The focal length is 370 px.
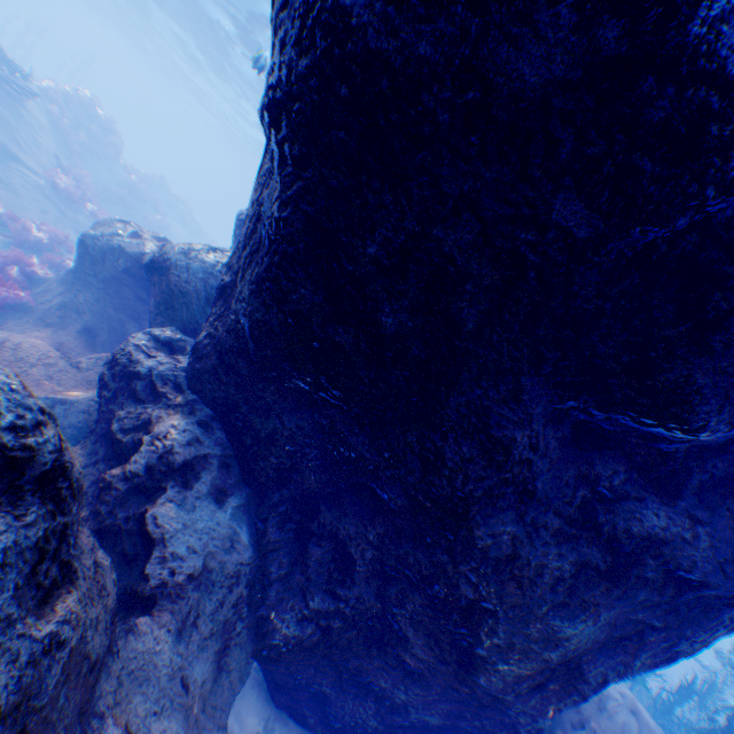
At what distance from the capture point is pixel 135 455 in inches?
134

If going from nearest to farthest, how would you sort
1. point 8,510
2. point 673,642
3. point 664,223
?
point 8,510 → point 664,223 → point 673,642

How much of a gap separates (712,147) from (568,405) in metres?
1.66

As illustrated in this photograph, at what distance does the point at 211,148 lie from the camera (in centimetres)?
7906

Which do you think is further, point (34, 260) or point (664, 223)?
point (34, 260)

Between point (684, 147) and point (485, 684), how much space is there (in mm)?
4094

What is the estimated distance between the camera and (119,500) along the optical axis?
326 centimetres

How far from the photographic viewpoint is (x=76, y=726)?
1859 mm

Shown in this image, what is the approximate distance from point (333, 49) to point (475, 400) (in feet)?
7.61

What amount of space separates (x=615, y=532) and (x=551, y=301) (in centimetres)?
188

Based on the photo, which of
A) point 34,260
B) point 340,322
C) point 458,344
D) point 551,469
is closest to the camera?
point 458,344

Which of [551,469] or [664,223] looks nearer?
[664,223]

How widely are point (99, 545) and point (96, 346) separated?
7.11 metres

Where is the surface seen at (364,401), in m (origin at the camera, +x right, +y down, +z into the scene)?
(-0.02, 0.30, 3.17)

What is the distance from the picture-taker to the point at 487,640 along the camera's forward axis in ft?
9.87

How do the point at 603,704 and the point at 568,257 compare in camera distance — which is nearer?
the point at 568,257

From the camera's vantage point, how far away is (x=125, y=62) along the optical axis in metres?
63.0

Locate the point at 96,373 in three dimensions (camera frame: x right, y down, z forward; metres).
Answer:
(-4.36, 0.10, 5.93)

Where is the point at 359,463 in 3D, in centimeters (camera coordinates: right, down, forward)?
(-7, 93, 353)

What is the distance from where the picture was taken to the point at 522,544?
9.41 feet

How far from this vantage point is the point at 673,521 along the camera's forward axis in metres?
2.74

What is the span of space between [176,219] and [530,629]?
120ft

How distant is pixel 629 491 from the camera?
111 inches
